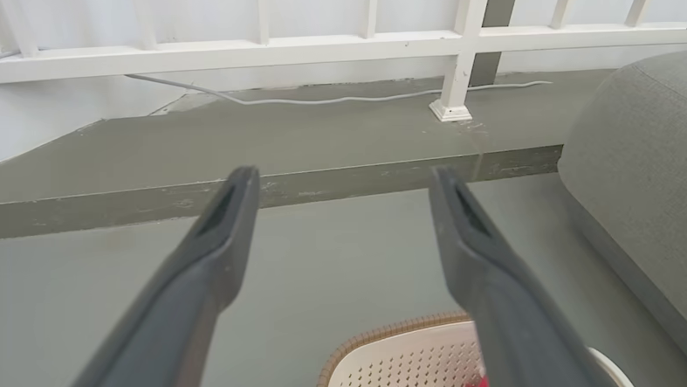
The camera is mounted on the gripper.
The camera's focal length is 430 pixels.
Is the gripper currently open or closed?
The gripper is open.
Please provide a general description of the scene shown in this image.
The image shows a grey floor with a raised grey ledge, above which a white railing runs in front of a white wall. A thin pale cable lies along the ledge, and a rounded grey upholstered piece of furniture stands on the right. Two dark gripper fingers extend into view above a pale perforated container with a brown portion of rim and something red inside.
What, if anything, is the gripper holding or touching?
The gripper does not appear to be holding anything between its fingers.
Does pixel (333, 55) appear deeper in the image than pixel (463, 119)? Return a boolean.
False
